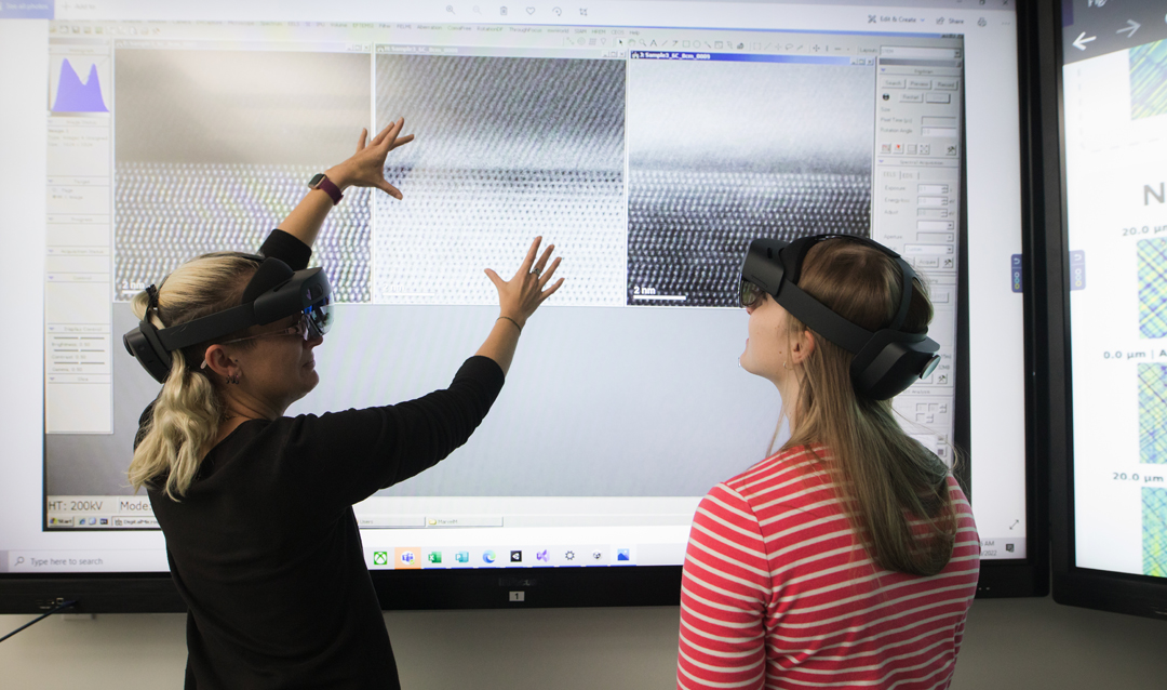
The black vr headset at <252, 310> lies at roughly ninety-one centimetres from the camera.
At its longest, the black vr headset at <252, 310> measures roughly twenty-eight centimetres.
